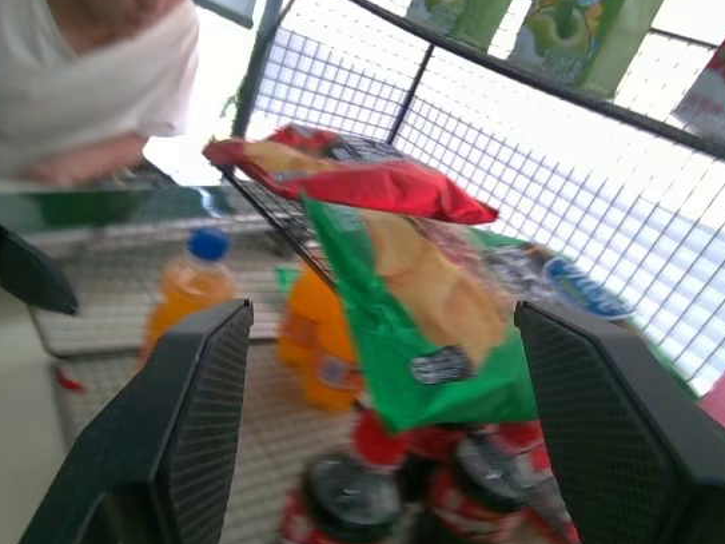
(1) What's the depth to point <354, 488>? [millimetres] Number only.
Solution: 283
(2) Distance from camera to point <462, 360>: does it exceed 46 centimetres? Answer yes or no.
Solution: No.
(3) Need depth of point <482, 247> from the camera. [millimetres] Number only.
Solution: 287
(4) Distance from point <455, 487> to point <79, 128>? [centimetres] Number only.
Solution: 81.4
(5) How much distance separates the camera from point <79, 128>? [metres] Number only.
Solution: 0.844
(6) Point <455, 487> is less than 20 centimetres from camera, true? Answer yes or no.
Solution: No.
